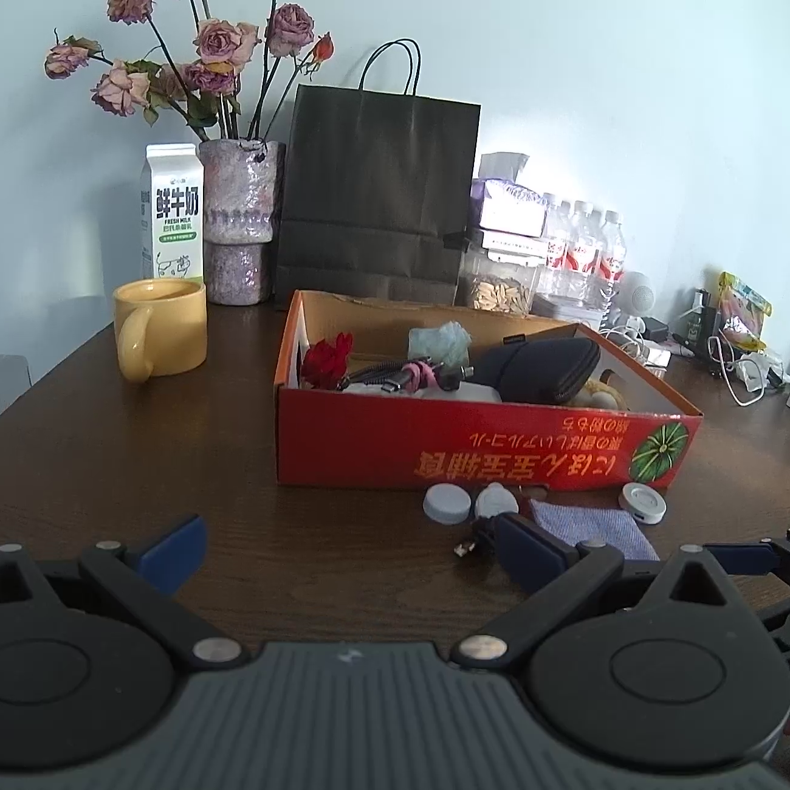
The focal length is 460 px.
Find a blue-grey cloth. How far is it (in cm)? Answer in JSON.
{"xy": [575, 525], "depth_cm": 24.9}
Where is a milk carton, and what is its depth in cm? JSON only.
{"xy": [173, 168], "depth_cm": 49.4}
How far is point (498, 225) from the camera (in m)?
0.560
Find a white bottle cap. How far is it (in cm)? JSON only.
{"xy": [446, 503], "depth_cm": 27.3}
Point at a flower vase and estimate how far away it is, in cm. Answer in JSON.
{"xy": [240, 179], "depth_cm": 54.3}
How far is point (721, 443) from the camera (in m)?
0.405
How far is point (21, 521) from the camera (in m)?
0.222
